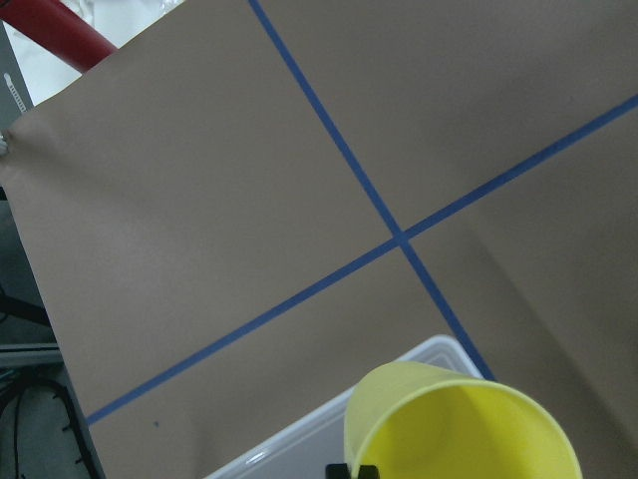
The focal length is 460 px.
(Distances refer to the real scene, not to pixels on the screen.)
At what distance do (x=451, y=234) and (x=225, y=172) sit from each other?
0.821 feet

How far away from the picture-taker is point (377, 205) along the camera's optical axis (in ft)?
1.51

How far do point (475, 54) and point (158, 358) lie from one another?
45.4 cm

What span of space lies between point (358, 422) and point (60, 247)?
0.49 meters

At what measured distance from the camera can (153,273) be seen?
1.694ft

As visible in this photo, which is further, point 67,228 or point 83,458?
point 83,458

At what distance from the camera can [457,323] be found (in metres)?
0.42

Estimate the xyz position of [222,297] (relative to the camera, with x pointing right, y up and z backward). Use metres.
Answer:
(-0.102, -0.059, -0.489)

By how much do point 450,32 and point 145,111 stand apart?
35.8 centimetres

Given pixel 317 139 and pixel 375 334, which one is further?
pixel 317 139

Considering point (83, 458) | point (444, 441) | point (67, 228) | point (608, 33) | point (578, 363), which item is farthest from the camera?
point (83, 458)

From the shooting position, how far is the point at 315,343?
454 millimetres

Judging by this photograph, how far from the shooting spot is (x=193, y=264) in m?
0.50

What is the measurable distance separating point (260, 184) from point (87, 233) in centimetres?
22.4

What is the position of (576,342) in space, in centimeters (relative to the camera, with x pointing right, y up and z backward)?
(21.9, -8.6, -39.4)

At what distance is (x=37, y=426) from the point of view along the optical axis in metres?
1.33

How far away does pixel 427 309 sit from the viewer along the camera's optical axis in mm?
431

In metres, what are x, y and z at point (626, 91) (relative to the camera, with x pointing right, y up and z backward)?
(0.279, 0.137, -0.419)

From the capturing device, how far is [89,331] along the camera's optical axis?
525mm

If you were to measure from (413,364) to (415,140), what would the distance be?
288 millimetres

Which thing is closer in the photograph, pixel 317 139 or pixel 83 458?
pixel 317 139

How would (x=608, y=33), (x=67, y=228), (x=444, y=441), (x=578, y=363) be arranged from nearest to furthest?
(x=444, y=441) → (x=578, y=363) → (x=608, y=33) → (x=67, y=228)

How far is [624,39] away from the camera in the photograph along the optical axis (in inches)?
16.80
